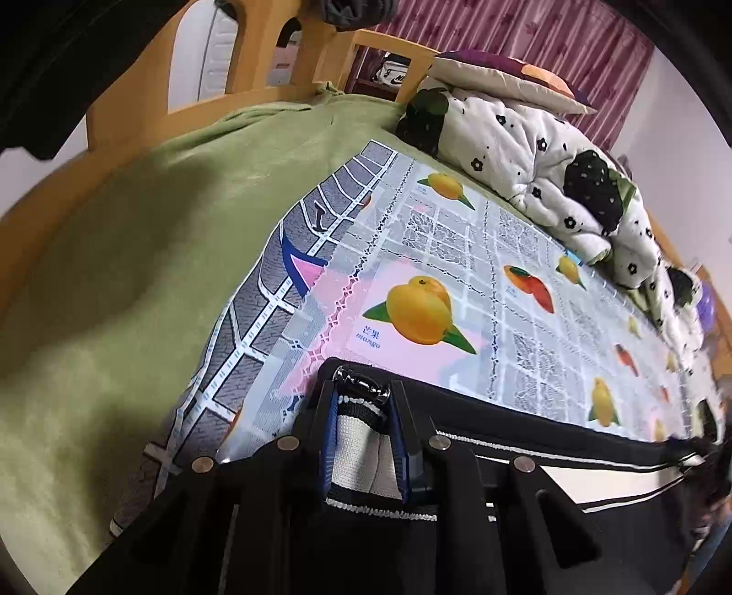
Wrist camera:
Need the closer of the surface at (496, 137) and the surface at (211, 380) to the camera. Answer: surface at (211, 380)
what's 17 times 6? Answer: 102
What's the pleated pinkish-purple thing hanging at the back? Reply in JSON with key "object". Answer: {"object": "curtain"}
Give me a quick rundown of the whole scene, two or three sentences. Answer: A black gripper is holding the edge of a dark fabric item with light stripes, over a bed with a green sheet and a wooden frame. A printed sheet is spread out on the bed, with bedding and a pillow piled beyond it. A patterned pinkish-purple curtain hangs in the background.
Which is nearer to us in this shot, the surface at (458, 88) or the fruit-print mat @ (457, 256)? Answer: fruit-print mat @ (457, 256)
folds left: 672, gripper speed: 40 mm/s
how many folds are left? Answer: 672 folds
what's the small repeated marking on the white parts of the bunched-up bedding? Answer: small black flowers
